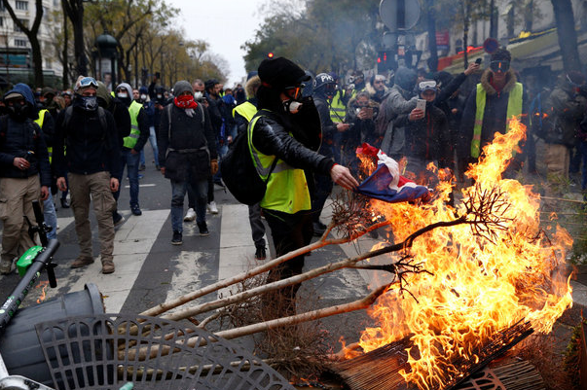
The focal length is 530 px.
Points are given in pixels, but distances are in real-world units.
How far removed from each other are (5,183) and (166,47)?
60902 mm

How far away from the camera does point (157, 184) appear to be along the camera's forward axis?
12.7 meters

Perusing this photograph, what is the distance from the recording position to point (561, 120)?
1033 centimetres

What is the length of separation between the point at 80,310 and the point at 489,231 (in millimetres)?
2208

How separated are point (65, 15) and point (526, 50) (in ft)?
77.0

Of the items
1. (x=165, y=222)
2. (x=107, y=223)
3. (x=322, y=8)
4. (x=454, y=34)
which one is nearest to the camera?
(x=107, y=223)

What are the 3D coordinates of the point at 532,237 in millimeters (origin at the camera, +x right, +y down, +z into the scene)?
(1570, 281, 3444)

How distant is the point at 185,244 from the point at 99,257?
113 centimetres

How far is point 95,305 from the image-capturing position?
250cm

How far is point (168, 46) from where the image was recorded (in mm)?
63101

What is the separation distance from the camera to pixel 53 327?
208 centimetres

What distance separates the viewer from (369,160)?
3762mm

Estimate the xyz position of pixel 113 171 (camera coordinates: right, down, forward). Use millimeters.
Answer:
(-2226, -289, 6553)

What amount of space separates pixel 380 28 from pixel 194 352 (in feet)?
121

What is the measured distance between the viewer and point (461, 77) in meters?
7.44

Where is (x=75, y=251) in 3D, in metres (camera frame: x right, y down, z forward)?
(-2.97, 0.77, 7.23)

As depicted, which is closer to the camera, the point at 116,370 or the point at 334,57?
the point at 116,370

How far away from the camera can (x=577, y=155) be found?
1238cm

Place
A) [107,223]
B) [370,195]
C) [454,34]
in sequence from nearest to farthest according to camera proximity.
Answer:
1. [370,195]
2. [107,223]
3. [454,34]

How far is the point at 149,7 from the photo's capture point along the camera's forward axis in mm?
32660

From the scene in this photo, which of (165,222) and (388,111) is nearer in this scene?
(388,111)

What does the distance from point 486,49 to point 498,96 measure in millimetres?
2801
